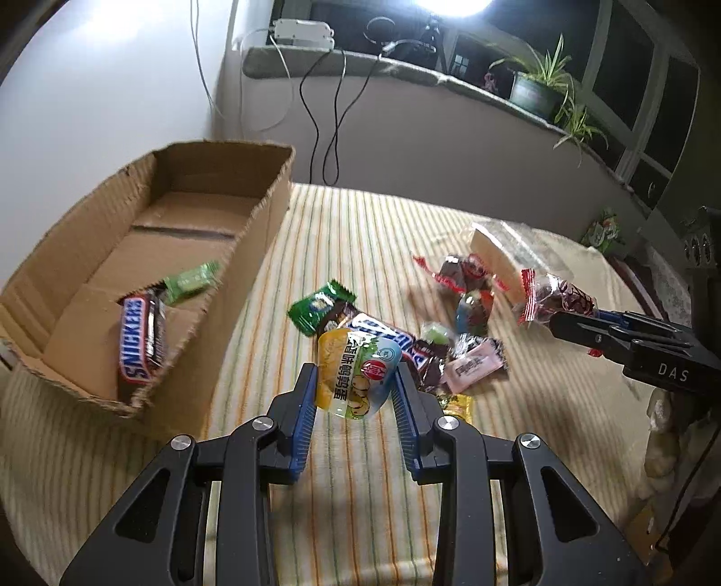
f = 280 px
From this vantage point, how far off is the grey wall seen at <406, 135>? Give it in m. Round it.
=> 0.53
Range to the sill seen at <406, 68>? Give it in m. Round it.
=> 0.42
closest to cam between the spot at <566, 271> and the spot at <587, 249>?
=> spot at <566, 271>
How far is the spot at <304, 285> beyond the spot at <367, 510> as seen from the camera? Give it in m. Round it.
=> 0.10
I want to know how far the spot at <177, 97> is from the camera. Give it in m. Round it.
=> 0.29
Need the farther of the spot at <194, 244> and the spot at <390, 75> from the camera.
=> spot at <390, 75>
